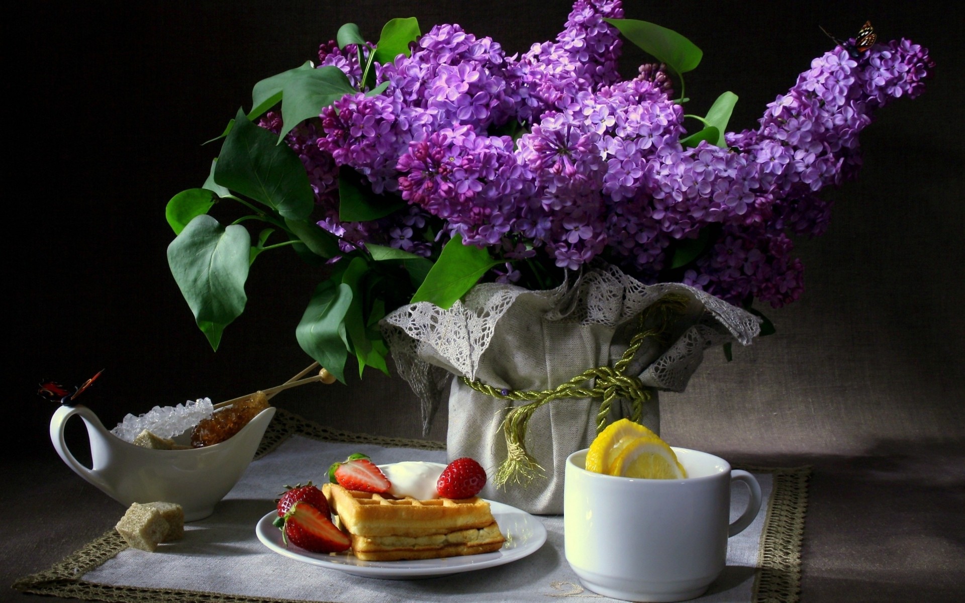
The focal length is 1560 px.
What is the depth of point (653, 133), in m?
0.99
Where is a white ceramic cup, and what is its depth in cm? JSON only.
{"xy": [652, 527], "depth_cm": 89.1}
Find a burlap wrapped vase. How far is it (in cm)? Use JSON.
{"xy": [553, 368], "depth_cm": 104.4}
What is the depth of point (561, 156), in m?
0.95
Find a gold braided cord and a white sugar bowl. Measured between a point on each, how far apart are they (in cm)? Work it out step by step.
Gold braided cord: pixel (578, 388), depth ≈ 104.3 cm
White sugar bowl: pixel (160, 466), depth ≈ 105.2 cm
Offset across the image ≈ 28.6 cm
Depth offset = 105.2 - 104.3 = 0.9 cm
Straight-line distance = √(offset across the image² + depth offset²) = √(28.6² + 0.9²) = 28.6 cm
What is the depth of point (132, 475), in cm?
105.1
